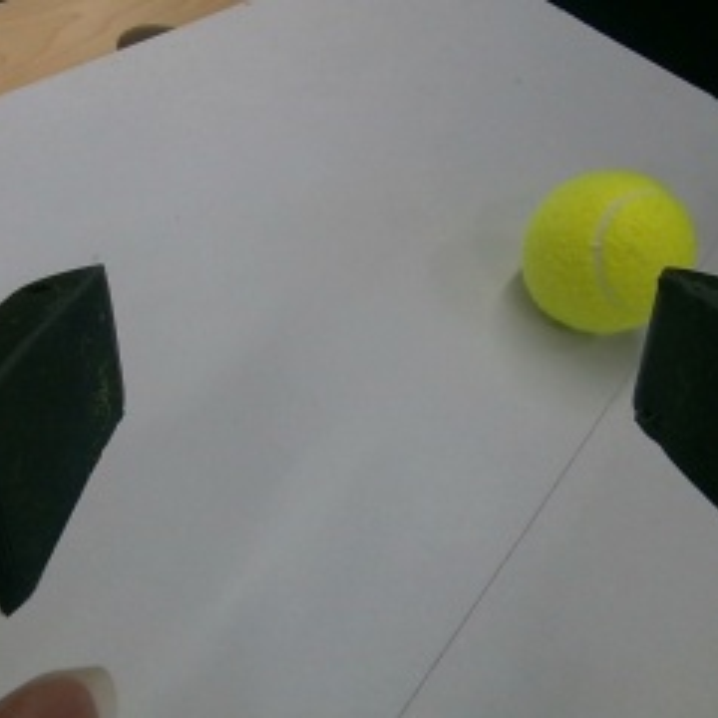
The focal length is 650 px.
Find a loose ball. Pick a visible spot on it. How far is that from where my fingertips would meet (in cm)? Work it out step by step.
Where the fingertips would meet: at (366, 330), depth ≈ 10.8 cm
Loose ball: at (608, 252), depth ≈ 24.1 cm
Ahead = object depth - fingertip depth = 24.1 - 10.8 = 13.3 cm
Right of the fingertips ≈ 9.6 cm
Down from the fingertips ≈ -3.5 cm
Total distance = sqrt(ahead^2 + right^2 + down^2) = sqrt(13.3^2 + 9.6^2 + (-3.5)^2) = 16.8 cm
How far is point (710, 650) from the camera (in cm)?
21.6
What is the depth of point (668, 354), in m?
0.09
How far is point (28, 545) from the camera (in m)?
0.08
